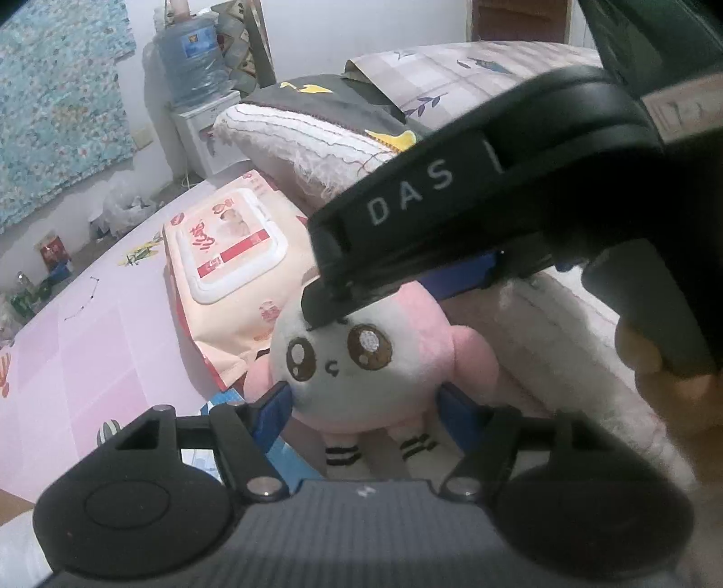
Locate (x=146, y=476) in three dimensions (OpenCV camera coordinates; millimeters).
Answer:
(-48, 36, 55)

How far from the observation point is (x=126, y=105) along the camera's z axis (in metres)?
0.995

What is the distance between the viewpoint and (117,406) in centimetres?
20.9

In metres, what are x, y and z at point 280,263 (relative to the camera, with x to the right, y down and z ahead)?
(-0.057, -0.030, 0.212)

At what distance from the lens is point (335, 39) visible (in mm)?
1330

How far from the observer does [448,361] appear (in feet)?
0.446

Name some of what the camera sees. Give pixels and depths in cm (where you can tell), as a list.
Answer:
- water dispenser (190,91)
- blue box (289,462)
- pink plush toy (362,358): 13.1 cm
- pink table (91,344): 25.0 cm

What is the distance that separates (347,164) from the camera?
0.223 m

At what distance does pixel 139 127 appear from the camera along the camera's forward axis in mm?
1107

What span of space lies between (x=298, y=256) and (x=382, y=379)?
116 millimetres

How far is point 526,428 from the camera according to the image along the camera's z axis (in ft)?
0.277

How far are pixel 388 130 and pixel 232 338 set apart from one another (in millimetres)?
209

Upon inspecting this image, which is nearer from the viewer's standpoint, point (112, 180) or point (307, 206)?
point (307, 206)

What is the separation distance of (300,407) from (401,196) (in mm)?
105

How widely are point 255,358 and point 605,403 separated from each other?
202 mm

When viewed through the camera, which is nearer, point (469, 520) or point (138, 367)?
point (469, 520)

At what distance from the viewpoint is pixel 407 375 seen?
12.9cm
